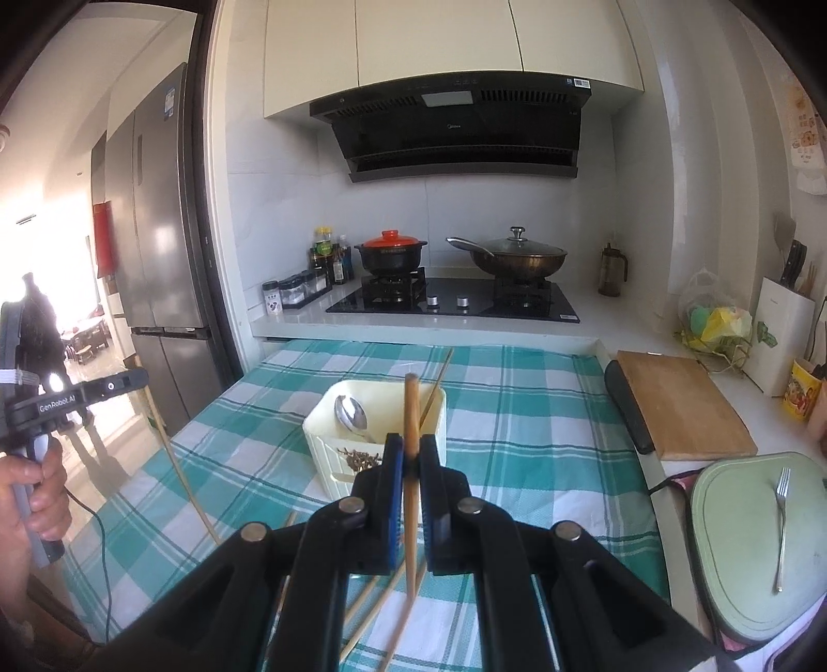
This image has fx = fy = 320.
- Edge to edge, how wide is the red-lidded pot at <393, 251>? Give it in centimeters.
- Approximately 21 cm.
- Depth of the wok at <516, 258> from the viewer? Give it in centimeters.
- Around 82 cm.
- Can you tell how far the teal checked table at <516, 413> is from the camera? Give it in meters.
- It's about 0.55 m away.
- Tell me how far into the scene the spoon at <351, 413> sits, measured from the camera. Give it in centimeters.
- That's 45 cm.
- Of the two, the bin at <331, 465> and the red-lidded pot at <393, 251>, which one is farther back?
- The red-lidded pot is more distant.
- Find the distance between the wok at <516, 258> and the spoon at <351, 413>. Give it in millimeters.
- ~641 mm
